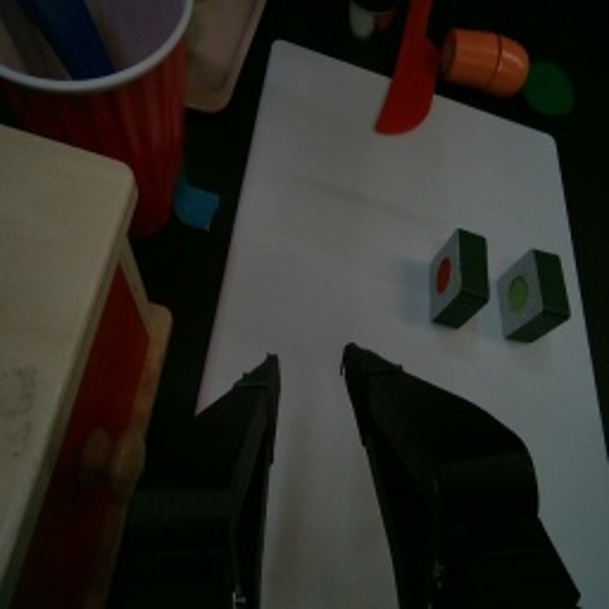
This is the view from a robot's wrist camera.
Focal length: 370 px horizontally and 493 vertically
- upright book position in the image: no upright book in view
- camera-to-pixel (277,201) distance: 25.1 centimeters
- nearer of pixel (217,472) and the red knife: pixel (217,472)
